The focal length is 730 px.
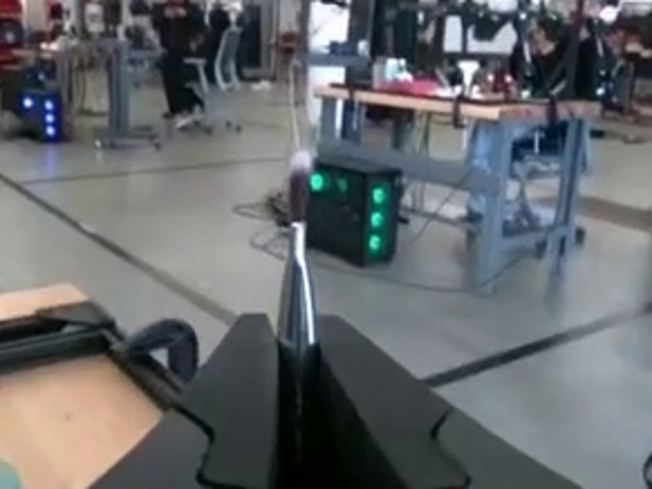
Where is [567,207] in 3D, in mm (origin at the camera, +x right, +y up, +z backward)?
(1112, 177, -3582)

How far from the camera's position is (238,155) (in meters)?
5.60

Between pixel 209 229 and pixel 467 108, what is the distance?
154.7 cm

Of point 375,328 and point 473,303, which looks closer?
point 375,328

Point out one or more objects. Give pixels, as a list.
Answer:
- thin brush (294,263)

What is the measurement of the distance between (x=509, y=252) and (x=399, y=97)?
95.1 centimetres

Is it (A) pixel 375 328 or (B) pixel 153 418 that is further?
(A) pixel 375 328

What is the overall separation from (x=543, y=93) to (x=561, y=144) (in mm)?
260

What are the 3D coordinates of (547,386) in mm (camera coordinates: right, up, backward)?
(714, -465, -2521)

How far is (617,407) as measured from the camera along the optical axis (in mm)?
2427

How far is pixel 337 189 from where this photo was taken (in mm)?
3594

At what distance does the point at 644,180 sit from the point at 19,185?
14.249 ft

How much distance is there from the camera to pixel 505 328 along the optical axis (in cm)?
297.2

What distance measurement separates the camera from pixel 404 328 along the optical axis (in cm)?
289.6

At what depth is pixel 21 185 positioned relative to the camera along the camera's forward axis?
4.61 meters

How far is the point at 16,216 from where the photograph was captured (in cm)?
396.0

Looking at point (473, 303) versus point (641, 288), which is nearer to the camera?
point (473, 303)

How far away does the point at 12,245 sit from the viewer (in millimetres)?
3491
